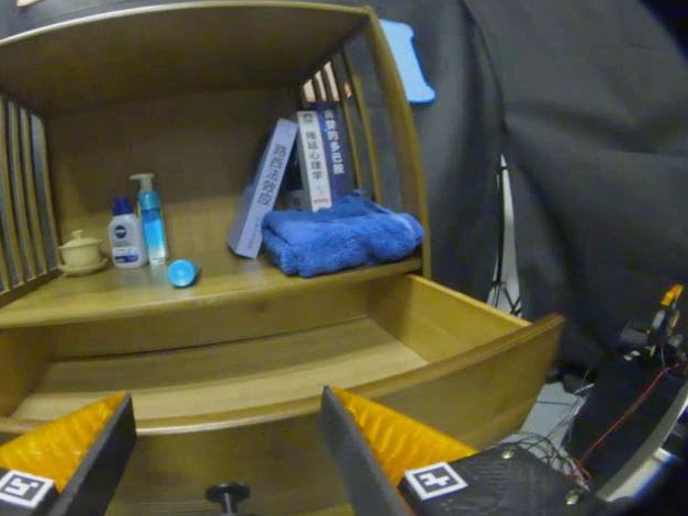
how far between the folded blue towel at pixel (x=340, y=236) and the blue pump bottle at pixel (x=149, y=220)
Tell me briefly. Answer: ~37.0 cm
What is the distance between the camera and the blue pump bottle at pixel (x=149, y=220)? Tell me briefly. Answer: 55.0 cm, roughly.
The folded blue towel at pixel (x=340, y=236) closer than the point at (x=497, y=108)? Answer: yes
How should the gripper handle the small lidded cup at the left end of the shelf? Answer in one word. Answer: Gently
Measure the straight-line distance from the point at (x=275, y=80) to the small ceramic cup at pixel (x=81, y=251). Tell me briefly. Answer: Close to 53.6 cm.
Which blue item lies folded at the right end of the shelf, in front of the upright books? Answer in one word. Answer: Towel
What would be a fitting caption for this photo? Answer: A robot gripper faces a wooden cabinet with an open, empty drawer below a shelf of books, bottles and a towel.
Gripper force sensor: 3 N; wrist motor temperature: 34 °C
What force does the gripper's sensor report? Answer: The gripper force sensor reports 3 N.
